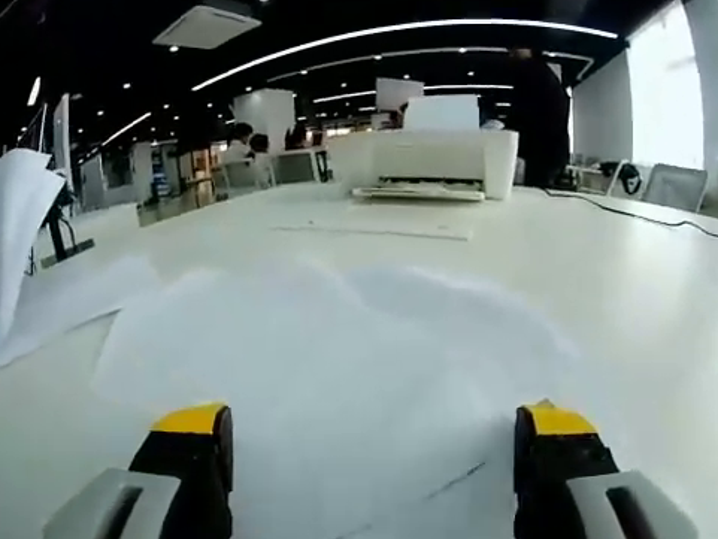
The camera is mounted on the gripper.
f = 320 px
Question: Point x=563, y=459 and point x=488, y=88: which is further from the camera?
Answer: point x=488, y=88

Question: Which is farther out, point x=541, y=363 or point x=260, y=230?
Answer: point x=260, y=230

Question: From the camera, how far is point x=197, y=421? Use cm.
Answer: 8.4

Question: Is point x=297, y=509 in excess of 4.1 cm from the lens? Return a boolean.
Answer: True

